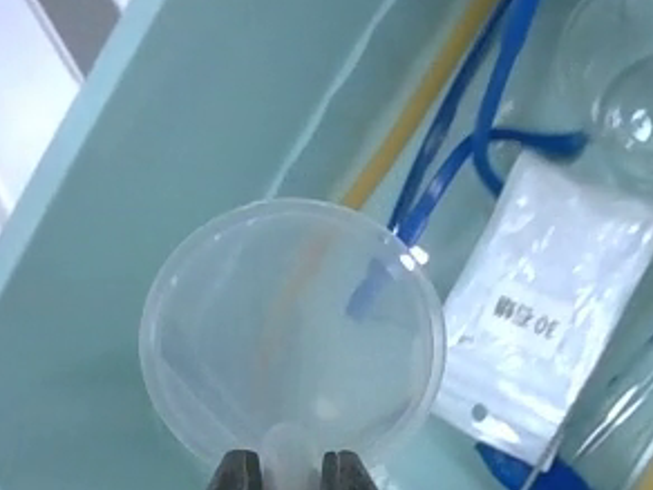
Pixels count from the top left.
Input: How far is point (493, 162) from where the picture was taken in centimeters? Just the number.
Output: 37.5
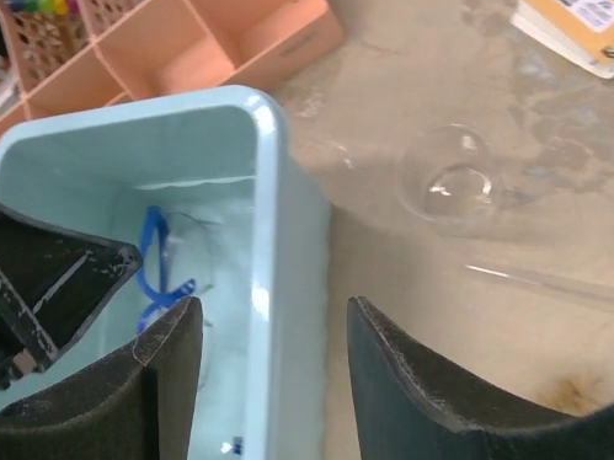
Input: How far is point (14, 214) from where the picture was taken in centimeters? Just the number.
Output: 21.6
